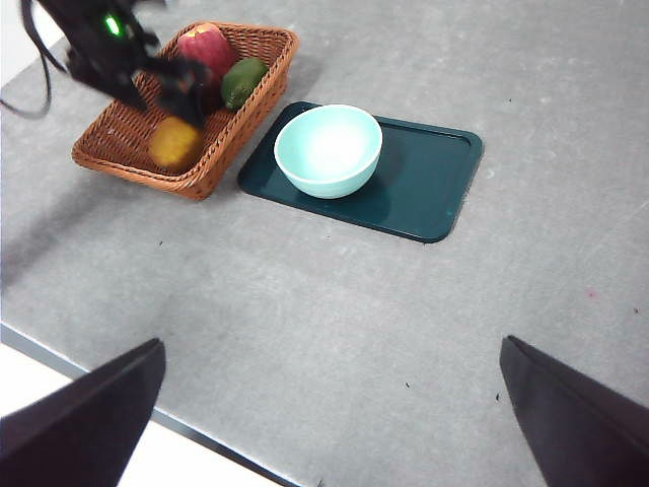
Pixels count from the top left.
Input: What left-right shift would put the TCP in line with the tray at (426, 183)?
Output: 10.6 cm right.
Input: Robot, how far forward along the gripper's pointing direction is the tray at (426, 183) from your fingertips?
Output: About 40.3 cm.
